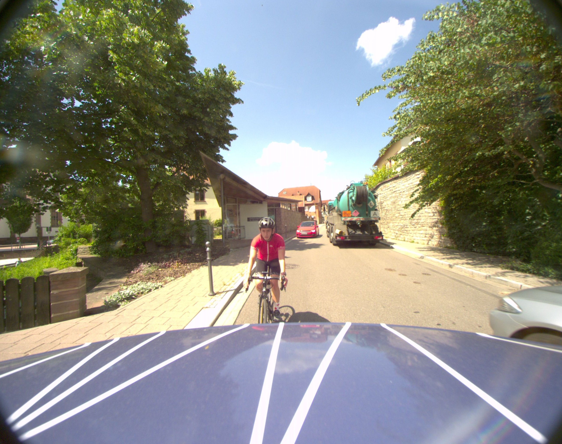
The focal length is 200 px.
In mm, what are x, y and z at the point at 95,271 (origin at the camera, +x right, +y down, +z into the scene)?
(-7677, 1937, 8117)

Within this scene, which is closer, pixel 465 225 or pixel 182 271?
pixel 182 271

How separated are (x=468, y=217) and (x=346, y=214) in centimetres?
432

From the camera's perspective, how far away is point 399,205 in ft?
40.0

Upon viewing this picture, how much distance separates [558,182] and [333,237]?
731 cm

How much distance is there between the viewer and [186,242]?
13095 millimetres

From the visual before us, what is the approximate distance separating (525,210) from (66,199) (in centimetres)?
2030

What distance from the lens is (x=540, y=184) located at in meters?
4.79

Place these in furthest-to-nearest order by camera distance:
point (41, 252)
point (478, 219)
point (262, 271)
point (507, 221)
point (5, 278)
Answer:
point (41, 252) → point (5, 278) → point (478, 219) → point (507, 221) → point (262, 271)

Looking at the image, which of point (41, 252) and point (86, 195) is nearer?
point (86, 195)

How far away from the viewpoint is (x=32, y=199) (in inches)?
390

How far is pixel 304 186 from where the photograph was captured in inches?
2390

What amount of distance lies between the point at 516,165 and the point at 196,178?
52.7ft

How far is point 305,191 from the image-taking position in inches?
2319

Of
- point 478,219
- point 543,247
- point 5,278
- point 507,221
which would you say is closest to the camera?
point 543,247

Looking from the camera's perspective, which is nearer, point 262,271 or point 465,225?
point 262,271

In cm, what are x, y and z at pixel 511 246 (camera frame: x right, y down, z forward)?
(640, 61, 550)

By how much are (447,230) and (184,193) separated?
47.2 ft

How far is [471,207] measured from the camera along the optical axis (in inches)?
257

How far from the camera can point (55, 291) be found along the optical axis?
9.44 ft

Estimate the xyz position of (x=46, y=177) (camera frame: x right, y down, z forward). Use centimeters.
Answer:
(-1108, -220, 929)

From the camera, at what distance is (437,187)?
7.41 meters

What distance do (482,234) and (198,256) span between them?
35.9 ft
